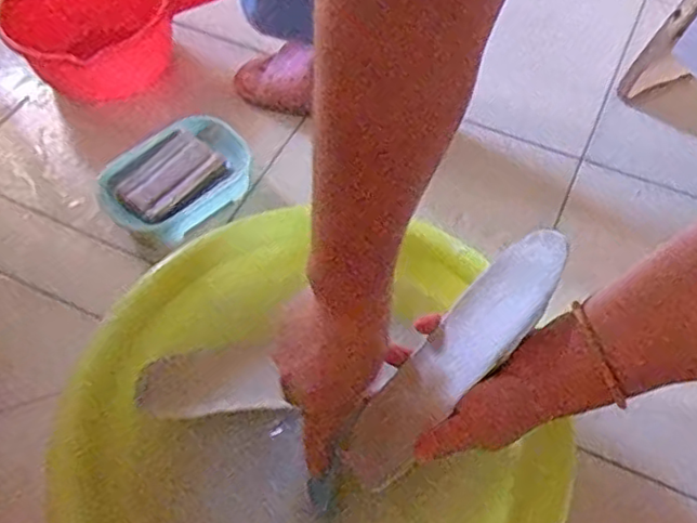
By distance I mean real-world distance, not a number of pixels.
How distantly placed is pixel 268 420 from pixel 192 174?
10.79 inches

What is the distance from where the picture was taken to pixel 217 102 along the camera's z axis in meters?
0.780

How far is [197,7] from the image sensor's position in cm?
74.9

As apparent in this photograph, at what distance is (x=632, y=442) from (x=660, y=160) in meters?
0.312

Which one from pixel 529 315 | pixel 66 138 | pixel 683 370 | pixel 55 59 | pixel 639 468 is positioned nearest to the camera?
pixel 683 370

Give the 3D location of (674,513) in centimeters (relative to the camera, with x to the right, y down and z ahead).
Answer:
(26.1, 20.2, 51.8)

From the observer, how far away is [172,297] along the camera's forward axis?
0.534 meters

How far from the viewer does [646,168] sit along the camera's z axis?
2.251 ft

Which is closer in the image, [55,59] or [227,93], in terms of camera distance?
[55,59]

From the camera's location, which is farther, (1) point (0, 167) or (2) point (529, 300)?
(1) point (0, 167)

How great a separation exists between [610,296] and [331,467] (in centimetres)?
23.4

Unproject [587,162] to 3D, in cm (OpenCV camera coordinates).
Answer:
(25.6, -10.5, 69.0)

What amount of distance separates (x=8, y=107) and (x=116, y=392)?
1.419 ft

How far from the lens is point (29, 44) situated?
0.667 metres

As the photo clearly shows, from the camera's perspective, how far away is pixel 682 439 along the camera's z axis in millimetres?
539

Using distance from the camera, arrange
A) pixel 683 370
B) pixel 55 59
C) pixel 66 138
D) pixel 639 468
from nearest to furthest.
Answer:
pixel 683 370
pixel 639 468
pixel 55 59
pixel 66 138

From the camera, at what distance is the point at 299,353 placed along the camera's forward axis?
438 millimetres

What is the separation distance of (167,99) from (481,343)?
505mm

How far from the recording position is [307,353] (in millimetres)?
434

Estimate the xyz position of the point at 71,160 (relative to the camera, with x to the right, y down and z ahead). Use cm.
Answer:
(-29.5, -10.9, 73.5)

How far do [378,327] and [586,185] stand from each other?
36.2 cm

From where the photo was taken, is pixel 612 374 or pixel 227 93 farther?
pixel 227 93

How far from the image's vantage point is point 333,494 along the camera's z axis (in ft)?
1.557
